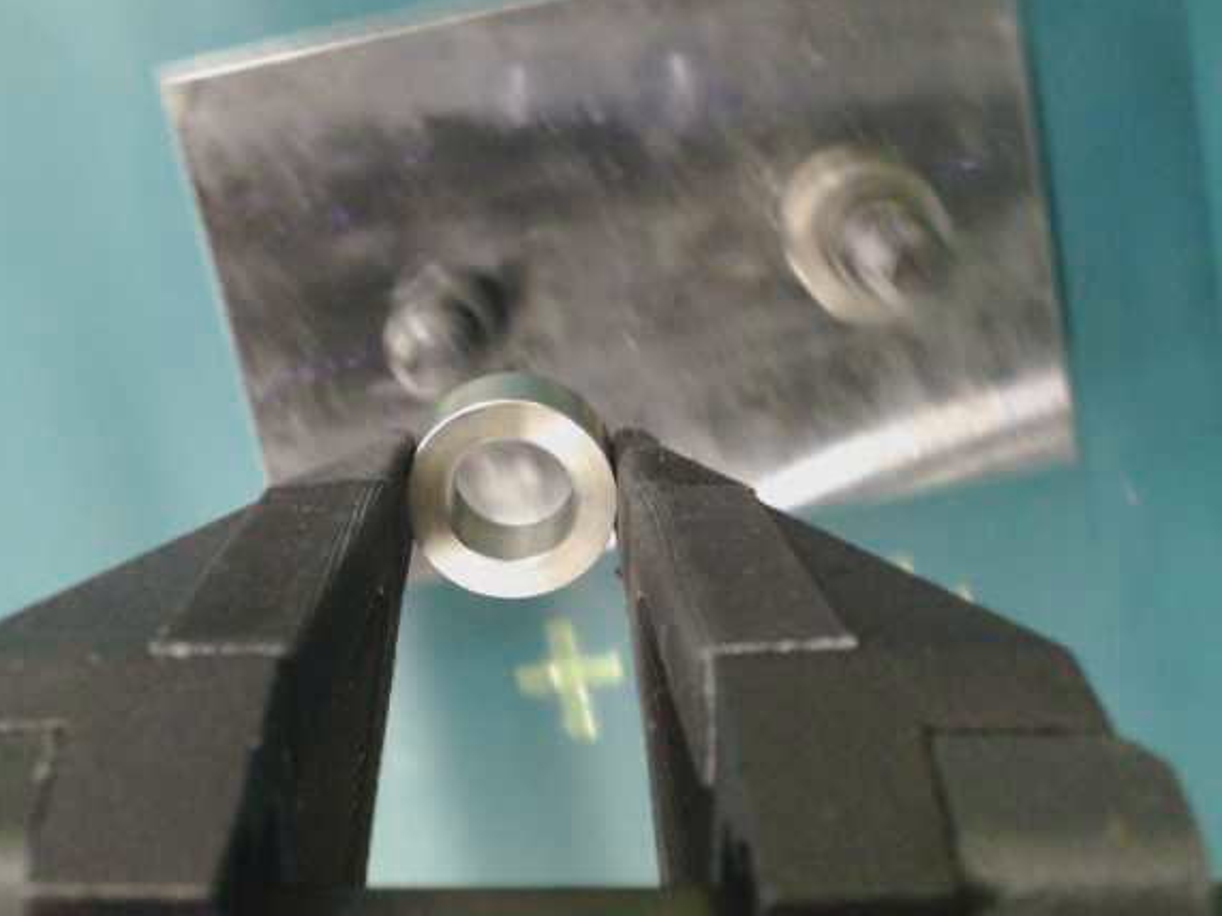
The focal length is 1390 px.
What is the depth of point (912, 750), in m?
0.08
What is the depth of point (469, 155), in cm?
24.4
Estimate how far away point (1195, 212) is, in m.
0.27
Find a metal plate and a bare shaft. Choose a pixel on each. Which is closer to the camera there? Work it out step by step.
Metal plate: pixel (666, 123), depth ≈ 24.2 cm
Bare shaft: pixel (444, 326), depth ≈ 20.6 cm
Compare the depths: 20.6 < 24.2
Answer: bare shaft
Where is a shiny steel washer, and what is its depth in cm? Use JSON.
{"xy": [514, 486], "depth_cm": 25.8}
